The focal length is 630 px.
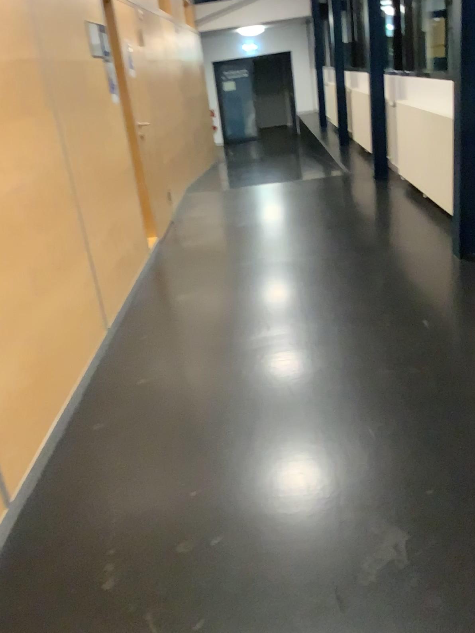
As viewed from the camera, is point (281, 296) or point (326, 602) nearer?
point (326, 602)

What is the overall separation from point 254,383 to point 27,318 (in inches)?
42.7

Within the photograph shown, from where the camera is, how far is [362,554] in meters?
1.91

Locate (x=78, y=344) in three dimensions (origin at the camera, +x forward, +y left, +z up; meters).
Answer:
(3.32, 0.83, -0.15)

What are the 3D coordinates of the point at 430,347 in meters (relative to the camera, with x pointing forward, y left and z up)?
(3.14, -0.96, -0.16)

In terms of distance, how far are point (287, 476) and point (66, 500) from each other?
2.72ft

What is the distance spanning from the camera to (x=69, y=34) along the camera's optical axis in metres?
3.73

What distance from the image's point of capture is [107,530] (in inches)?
85.3

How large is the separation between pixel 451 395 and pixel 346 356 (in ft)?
2.03

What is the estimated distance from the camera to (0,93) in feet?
8.53

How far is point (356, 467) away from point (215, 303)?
2.06 m

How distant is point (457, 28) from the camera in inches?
166

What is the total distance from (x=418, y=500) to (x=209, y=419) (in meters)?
1.02

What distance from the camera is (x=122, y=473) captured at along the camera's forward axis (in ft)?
8.12

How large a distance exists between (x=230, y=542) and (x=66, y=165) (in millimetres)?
2251

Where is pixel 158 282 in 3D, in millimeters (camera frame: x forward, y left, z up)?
(4736, 587, 255)

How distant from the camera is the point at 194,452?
2554mm

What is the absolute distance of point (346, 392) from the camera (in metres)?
2.85

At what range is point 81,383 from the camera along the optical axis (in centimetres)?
324
